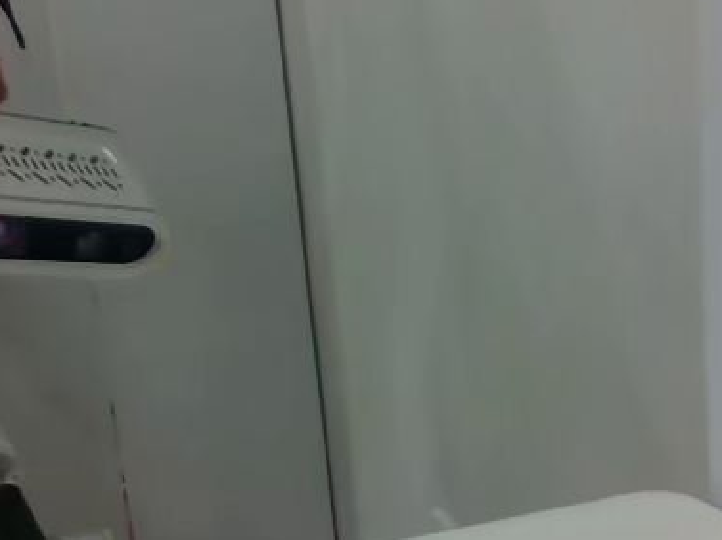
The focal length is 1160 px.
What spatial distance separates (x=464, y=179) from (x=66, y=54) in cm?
67.7

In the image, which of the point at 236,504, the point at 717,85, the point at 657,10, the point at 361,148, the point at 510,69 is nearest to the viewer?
the point at 717,85

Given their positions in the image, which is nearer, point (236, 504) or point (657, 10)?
point (657, 10)

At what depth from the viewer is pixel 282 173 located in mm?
1764

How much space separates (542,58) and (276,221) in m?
0.692

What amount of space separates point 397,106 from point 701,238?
2.597 feet

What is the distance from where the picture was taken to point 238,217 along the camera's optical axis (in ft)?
5.769

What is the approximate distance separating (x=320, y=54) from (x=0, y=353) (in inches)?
25.01

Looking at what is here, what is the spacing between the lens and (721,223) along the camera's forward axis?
27.28 inches

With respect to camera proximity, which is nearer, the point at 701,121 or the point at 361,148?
the point at 701,121

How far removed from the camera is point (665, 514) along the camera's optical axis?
72.0cm

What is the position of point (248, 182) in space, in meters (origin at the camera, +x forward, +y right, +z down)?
(1.756, -0.170, -0.131)

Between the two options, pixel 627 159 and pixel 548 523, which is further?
pixel 627 159

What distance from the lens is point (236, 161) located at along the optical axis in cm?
174.9

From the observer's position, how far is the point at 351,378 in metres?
1.712

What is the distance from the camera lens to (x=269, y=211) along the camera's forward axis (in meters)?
1.766

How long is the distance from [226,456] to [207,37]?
0.635 m

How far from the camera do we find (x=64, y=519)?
175.7cm

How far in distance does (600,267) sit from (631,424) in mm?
153

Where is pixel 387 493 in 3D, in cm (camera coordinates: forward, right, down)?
(165.8, 3.9, 32.3)

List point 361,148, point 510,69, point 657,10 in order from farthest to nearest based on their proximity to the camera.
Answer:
point 361,148, point 510,69, point 657,10

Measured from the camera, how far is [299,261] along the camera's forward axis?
178.6 centimetres

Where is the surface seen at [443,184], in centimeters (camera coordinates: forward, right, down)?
(138.1, 9.8, -10.1)
